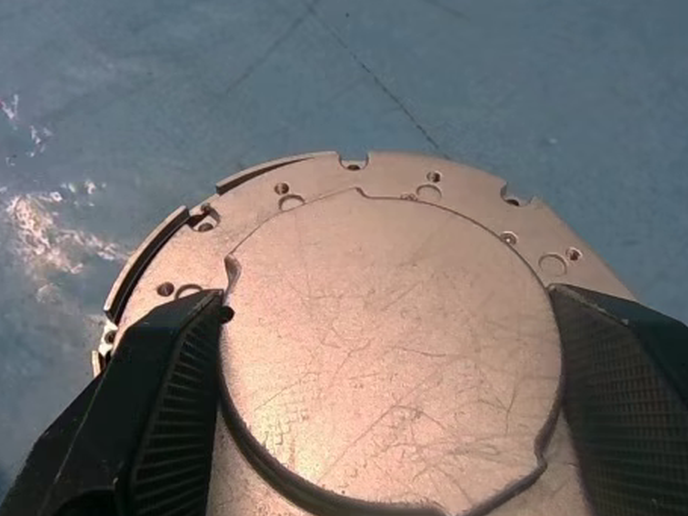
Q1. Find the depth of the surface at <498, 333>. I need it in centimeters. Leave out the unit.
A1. 9.8

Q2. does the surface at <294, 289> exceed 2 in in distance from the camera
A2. Yes

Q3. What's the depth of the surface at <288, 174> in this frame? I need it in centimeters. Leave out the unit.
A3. 12.6

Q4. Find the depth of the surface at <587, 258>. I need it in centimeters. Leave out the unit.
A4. 11.6

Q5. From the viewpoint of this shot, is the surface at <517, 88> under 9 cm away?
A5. No

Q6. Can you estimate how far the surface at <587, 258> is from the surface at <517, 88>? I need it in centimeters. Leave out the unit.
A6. 10.7

